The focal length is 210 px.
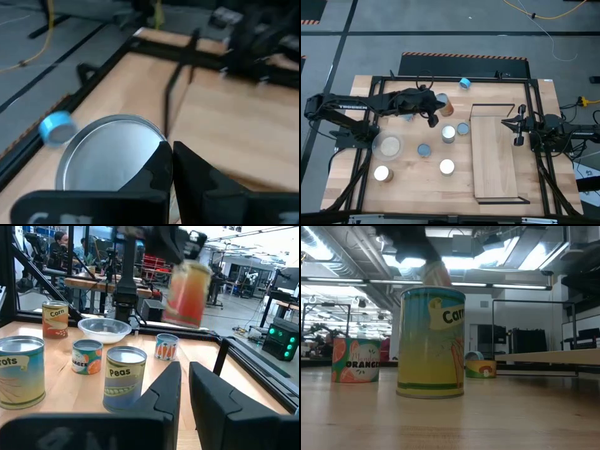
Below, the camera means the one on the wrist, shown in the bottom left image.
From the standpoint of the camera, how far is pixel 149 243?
0.360 m

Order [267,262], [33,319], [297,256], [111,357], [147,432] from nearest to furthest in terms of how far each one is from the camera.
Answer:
[147,432]
[111,357]
[33,319]
[297,256]
[267,262]

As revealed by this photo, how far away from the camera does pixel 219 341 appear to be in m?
0.770

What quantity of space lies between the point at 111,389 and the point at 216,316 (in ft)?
15.095

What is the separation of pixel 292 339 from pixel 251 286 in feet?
8.084

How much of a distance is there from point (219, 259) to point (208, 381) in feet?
18.411

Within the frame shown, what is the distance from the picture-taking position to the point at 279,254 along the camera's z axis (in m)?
4.585

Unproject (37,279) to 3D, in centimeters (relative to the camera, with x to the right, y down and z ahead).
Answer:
(-35.0, -18.3, 68.2)

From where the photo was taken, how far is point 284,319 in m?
3.274

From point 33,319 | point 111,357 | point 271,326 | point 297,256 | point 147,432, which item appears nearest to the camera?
point 147,432

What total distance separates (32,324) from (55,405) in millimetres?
440

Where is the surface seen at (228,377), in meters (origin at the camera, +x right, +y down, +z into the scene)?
(0.206, 0.103, 0.533)

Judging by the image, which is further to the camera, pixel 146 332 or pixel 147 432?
pixel 146 332

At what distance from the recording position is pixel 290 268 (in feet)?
10.898

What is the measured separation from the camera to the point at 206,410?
0.078 meters

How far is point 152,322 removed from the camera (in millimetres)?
852

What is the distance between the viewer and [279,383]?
49.9cm

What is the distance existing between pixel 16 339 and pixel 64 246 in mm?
2190

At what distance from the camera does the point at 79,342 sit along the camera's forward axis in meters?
0.474

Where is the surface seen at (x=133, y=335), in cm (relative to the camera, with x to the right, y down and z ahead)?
(-5.5, -0.9, 74.1)

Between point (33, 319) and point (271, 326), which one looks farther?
point (271, 326)

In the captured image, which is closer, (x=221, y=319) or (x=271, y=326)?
(x=271, y=326)

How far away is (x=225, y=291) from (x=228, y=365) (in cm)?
513.5
